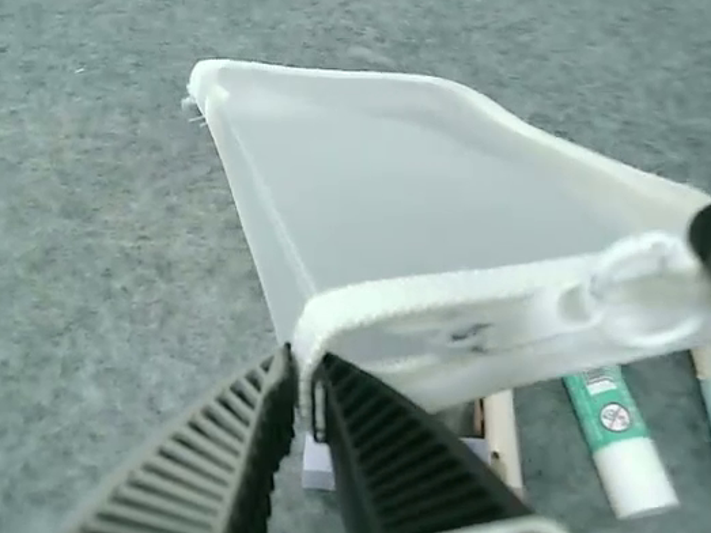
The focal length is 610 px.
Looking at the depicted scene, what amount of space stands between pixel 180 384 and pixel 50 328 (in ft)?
0.189

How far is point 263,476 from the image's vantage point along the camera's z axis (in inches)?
3.94

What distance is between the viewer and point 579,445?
0.216 meters

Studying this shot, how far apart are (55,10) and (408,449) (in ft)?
1.226

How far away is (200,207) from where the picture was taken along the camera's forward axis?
273mm

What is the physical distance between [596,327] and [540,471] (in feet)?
0.288

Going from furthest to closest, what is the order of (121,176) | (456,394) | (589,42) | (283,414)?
(589,42)
(121,176)
(456,394)
(283,414)

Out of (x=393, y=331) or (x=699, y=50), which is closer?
(x=393, y=331)

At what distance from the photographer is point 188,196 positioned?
0.277 m

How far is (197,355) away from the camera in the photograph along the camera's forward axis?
22.8 centimetres

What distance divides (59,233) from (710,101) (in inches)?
13.54

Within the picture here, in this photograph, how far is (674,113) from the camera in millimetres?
340

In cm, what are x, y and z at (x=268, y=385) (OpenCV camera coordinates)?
(-1.6, 2.2, 11.3)

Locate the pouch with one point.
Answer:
(428, 201)

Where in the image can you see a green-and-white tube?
[617,438]

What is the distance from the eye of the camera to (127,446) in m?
0.208

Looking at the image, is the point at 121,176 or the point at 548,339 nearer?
the point at 548,339

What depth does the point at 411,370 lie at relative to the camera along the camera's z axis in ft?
0.479

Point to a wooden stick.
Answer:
(503,438)

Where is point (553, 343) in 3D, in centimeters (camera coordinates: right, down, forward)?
(4.7, 1.8, 14.6)
